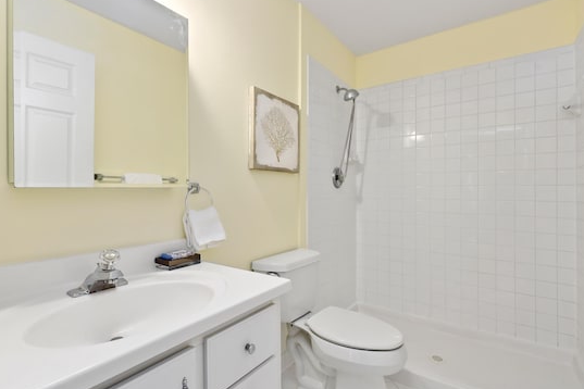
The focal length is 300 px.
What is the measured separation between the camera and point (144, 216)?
102cm

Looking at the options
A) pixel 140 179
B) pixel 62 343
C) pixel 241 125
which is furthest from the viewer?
pixel 241 125

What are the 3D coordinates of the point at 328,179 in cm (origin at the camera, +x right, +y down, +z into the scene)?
(26, -10, 211)

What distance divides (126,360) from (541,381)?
2.08 meters

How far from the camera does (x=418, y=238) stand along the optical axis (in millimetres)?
2277

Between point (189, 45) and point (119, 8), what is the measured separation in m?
0.27

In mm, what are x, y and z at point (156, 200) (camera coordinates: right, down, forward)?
(-487, 21, 1056)

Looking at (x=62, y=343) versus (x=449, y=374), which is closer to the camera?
(x=62, y=343)

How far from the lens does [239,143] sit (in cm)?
140

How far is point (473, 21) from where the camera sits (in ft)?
6.72

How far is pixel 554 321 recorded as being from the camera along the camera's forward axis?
1839 millimetres

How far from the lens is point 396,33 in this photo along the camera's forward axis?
7.13 ft

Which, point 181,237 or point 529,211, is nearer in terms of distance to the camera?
point 181,237

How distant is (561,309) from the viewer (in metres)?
1.82

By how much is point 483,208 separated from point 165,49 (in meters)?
2.09

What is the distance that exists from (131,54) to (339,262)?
71.9 inches

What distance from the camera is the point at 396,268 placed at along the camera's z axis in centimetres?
236

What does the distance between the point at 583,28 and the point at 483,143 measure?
735mm

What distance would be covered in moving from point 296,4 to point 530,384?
2.47 meters

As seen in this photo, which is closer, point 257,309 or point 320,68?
point 257,309

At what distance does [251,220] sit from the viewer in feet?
4.81

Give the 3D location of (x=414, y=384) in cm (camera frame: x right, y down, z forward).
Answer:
(66, 103, 162)

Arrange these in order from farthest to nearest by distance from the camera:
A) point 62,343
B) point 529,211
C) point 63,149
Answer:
point 529,211
point 63,149
point 62,343
